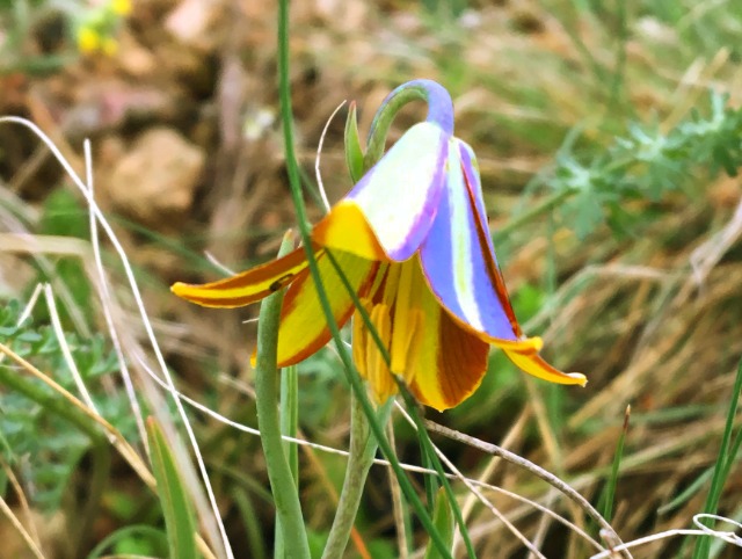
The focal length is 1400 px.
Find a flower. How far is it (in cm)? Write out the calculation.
Position in the image: (401, 271)
Edge pixels: (279, 334), (488, 230)
Apparent span = √((488 - 279)² + (334 - 230)²) = 233 px
Actual span ≈ 2.2 cm
Distance from the camera = focal length · actual span / apparent span = 1400 · 2.2 / 233 = 13.2 cm
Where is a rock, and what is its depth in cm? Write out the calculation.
Position in the image: (157, 179)
Edge pixels: (132, 217), (182, 137)
Apparent span = √((182 - 132)² + (217 - 137)²) = 94 px
Actual span ≈ 2.1 cm
Distance from the camera = focal length · actual span / apparent span = 1400 · 2.1 / 94 = 31.3 cm
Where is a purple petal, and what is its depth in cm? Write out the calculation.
Position in the image: (466, 255)
Edge pixels: (450, 142), (487, 336)
Apparent span = √((487 - 450)² + (336 - 142)²) = 197 px
Actual span ≈ 1.9 cm
Distance from the camera = focal length · actual span / apparent span = 1400 · 1.9 / 197 = 13.5 cm
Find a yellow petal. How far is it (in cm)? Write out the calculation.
Position in the image: (246, 283)
Edge pixels: (176, 295), (320, 255)
Apparent span = √((320 - 176)² + (295 - 255)²) = 149 px
Actual span ≈ 1.4 cm
Distance from the camera = focal length · actual span / apparent span = 1400 · 1.4 / 149 = 13.2 cm
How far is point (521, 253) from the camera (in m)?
0.280
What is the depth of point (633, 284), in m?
0.269
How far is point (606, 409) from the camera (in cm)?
24.0
